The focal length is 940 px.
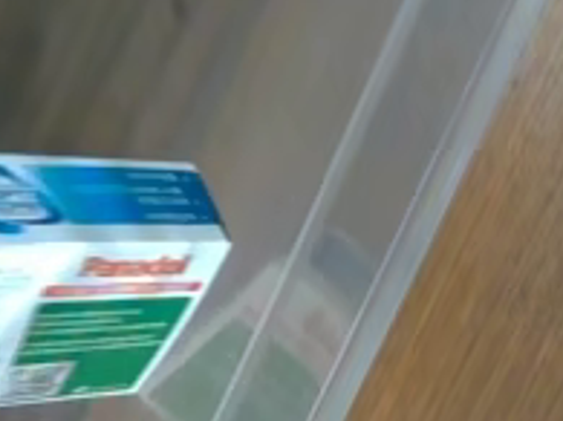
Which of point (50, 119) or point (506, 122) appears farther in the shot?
point (506, 122)

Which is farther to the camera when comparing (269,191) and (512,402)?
(512,402)

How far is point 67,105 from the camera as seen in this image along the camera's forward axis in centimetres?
21.5

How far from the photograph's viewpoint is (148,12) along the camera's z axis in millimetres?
218

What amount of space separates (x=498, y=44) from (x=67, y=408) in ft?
0.454

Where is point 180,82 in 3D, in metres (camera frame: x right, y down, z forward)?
(-0.024, -0.030, 0.222)

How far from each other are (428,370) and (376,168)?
0.183ft

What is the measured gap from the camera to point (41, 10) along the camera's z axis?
21.0cm

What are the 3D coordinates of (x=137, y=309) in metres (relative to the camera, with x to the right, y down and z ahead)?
(-0.029, 0.020, 0.183)

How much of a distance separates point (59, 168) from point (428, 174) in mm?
104

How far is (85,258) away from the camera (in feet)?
0.541

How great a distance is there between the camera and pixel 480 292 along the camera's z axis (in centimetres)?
25.3

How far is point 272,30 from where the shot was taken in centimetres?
22.7

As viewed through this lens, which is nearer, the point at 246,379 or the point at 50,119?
the point at 50,119

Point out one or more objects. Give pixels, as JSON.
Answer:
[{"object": "clear container", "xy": [454, 99]}]

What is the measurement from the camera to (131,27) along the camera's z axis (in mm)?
217

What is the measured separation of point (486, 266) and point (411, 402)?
4.0 centimetres

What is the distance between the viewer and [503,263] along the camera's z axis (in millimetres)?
254
